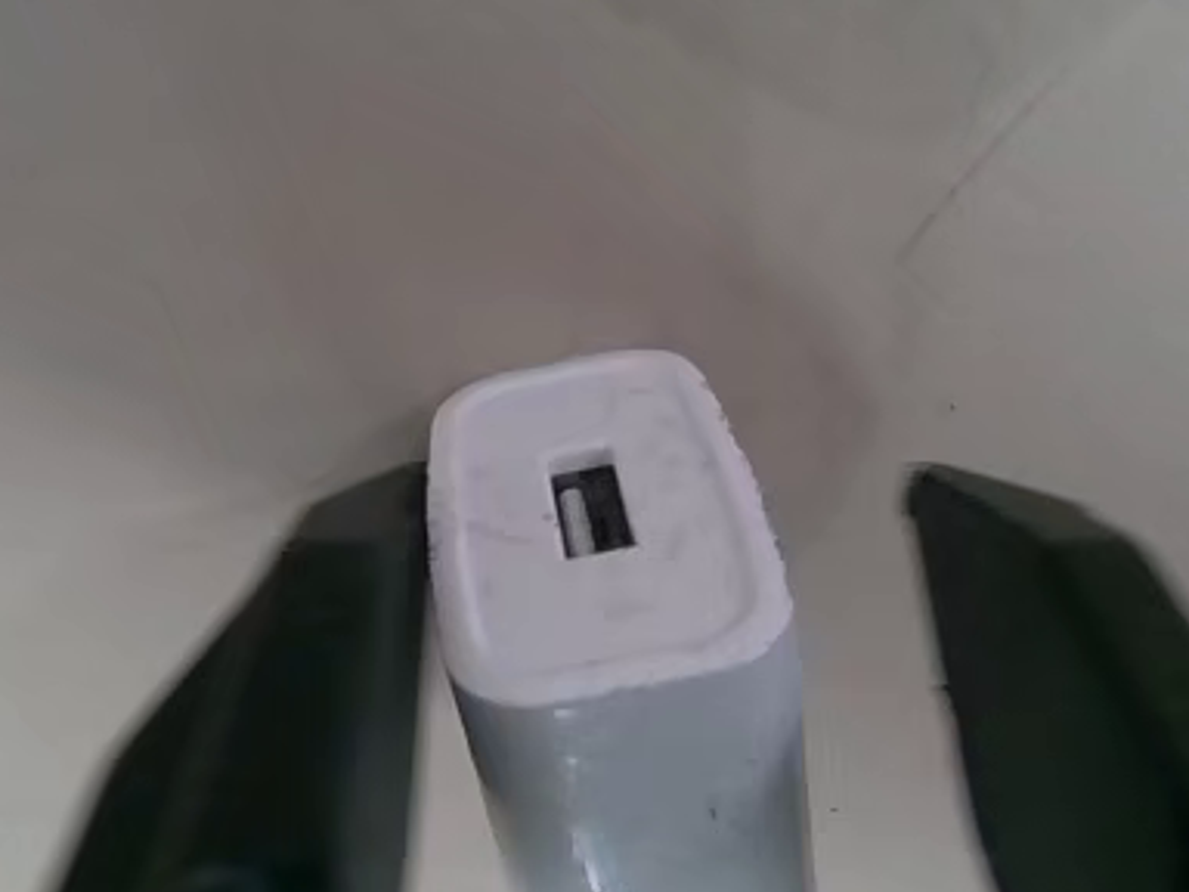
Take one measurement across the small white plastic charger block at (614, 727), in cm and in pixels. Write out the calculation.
Real size: about 2.3 cm
Edge pixels: (478, 763), (801, 679)
Apparent size = sqrt((801 - 478)^2 + (763 - 679)^2) = 334 px
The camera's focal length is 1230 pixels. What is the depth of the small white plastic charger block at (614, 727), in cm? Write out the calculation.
Distance from the camera = focal length * real size / apparent size = 1230 * 2.3 / 334 = 8.5 cm
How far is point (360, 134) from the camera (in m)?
0.091
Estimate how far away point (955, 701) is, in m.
0.099
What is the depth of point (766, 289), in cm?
10.1
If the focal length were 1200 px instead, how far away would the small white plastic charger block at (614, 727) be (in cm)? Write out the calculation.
Distance from the camera = focal length * real size / apparent size = 1200 * 2.3 / 334 = 8.3 cm
